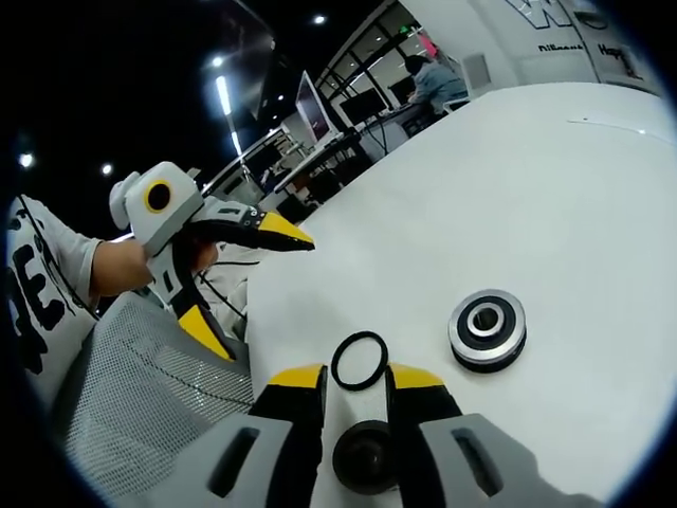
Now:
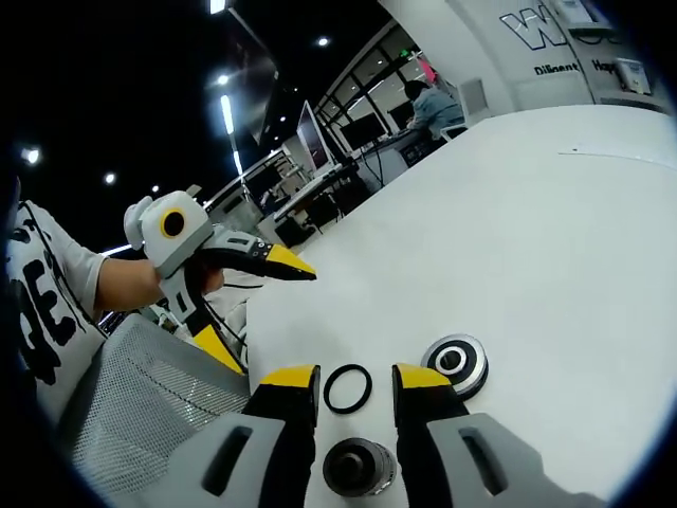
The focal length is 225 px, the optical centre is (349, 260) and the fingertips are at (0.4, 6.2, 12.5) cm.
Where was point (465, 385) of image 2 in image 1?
[504, 350]
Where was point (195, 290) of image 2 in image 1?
[183, 267]
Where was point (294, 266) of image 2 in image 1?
[290, 235]
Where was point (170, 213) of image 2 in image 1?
[155, 185]
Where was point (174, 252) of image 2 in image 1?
[160, 227]
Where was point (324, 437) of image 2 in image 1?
[333, 422]
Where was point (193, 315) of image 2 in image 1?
[179, 295]
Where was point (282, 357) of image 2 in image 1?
[282, 331]
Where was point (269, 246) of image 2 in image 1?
[262, 214]
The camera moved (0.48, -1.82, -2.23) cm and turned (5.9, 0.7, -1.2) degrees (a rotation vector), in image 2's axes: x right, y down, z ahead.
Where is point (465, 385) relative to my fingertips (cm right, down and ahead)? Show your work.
In image 1: (504, 350)
Lens distortion: too large to triangulate
Depth by eye ~ 9.9 cm
Right of the camera ~ 6.5 cm
Down from the camera ~ 7.0 cm
From the fingertips = (right, down, depth) - fingertips = (6.5, 7.0, 9.9) - (0.4, 6.2, 12.5) = (6.1, 0.8, -2.6) cm
If I closed now, would that point be between the fingertips? no
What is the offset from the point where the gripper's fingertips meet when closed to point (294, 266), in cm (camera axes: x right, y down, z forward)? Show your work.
In image 1: (290, 235)
Lens distortion: small
Corrected for the turn = (290, 235) rotated by (-5.9, -0.7, 1.2) degrees = (288, 257)
Disparity in y = 257 - 266 = -9 px, too small to triangulate
Depth by eye ~ 19.3 cm
Right of the camera = (x - centre x) * depth / focal length = (294 - 349) * 19.3 / 225 = -4.7 cm
Down from the camera = (y - centre y) * depth / focal length = (266 - 260) * 19.3 / 225 = 0.5 cm
From the fingertips = (right, down, depth) - fingertips = (-4.7, 0.5, 19.3) - (0.4, 6.2, 12.5) = (-5.1, -5.7, 6.8) cm
If I closed now, would that point be between the fingertips? no
